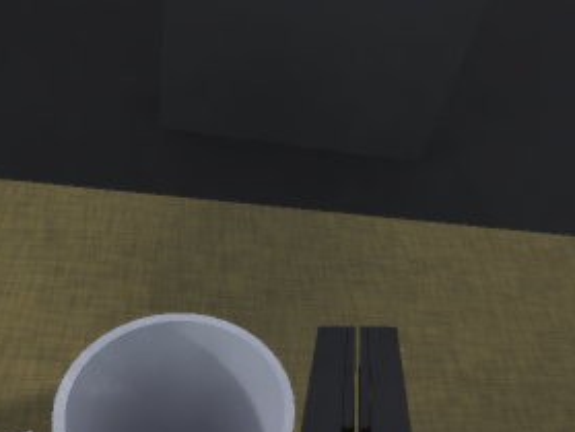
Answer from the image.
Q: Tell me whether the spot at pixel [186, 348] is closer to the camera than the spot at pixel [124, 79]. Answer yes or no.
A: yes
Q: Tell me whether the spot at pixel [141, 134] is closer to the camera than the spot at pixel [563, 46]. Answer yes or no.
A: yes
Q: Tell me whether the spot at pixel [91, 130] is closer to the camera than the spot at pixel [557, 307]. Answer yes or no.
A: no
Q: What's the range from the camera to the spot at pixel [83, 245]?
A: 1.2 ft
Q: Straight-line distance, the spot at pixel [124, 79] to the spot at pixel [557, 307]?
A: 4.4 ft
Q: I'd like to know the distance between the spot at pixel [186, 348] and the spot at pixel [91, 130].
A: 4.2 ft
